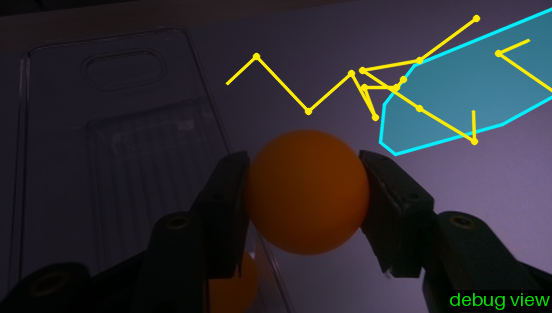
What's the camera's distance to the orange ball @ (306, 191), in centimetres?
7.1
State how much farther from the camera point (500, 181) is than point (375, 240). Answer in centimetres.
17.3
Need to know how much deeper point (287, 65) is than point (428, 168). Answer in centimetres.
5.0
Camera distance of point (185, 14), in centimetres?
35.5
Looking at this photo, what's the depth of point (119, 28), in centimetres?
33.3
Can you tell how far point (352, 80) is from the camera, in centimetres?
29.6
